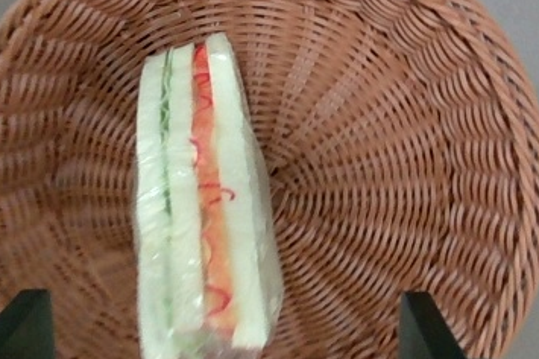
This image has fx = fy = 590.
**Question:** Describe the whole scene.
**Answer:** A layered sandwich with pale bread and green and orange-red fillings sits in clear wrapping inside a round brown wicker basket. The dark tips of a gripper are visible at the lower left and lower right, and a grey surface shows at the corners.

**Question:** How far do the fingertips need to slide left or right to match up with the basket at column 422, row 120 in m? Number only. Use signs: + is right.
**Answer:** 0.093

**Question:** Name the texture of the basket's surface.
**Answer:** woven wicker

**Question:** you're the gripper. is the sandwich at column 202, row 212 less than 0.04 meters from your fingertips?
**Answer:** No.

**Question:** How much distance separates the camera from the basket at column 422, row 120 in m? Number only.
**Answer:** 0.319

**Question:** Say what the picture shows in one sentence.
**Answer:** The picture shows a wrapped sandwich lying in a brown woven basket, seen from above with dark gripper tips at the lower edge.

